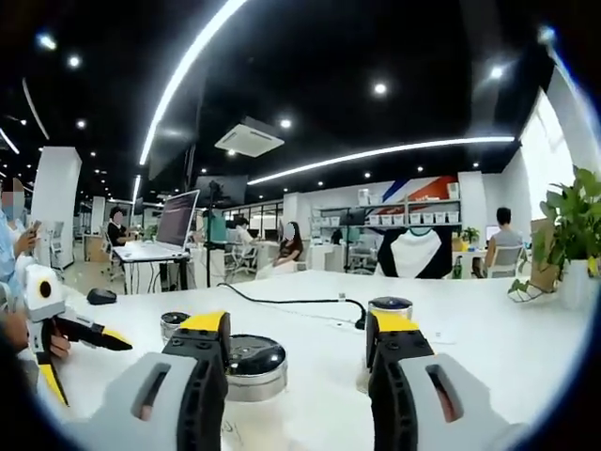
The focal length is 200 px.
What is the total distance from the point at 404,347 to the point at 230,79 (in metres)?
2.830

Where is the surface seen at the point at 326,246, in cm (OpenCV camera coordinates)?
(52.0, 40.6, 374.2)

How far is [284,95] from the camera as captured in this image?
92.83 inches

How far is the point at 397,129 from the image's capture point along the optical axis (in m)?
2.999

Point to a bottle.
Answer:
[254, 366]

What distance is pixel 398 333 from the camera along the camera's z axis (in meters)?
0.076

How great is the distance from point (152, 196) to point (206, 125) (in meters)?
3.928

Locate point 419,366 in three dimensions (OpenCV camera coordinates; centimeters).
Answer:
(4.4, 5.2, 4.9)

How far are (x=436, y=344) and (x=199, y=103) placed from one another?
34.89 inches

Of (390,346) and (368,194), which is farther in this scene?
(368,194)

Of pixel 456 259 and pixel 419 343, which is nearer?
pixel 419 343

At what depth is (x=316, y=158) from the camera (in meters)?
4.439

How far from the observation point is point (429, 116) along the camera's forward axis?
2.422 metres

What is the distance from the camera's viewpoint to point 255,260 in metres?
4.279

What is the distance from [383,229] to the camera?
15.196ft

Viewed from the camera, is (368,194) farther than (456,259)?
Yes

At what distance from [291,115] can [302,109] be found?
0.766ft

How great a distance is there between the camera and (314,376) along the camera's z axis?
21.2 centimetres
